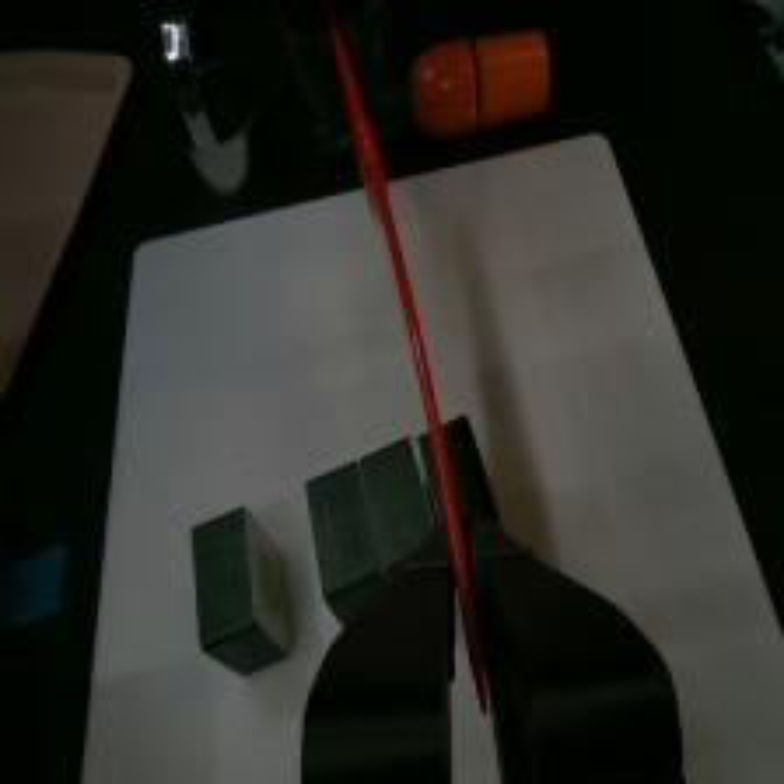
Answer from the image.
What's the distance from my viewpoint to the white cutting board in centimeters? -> 20.6
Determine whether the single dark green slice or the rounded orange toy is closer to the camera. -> single dark green slice
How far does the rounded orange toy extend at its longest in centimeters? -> 6.4
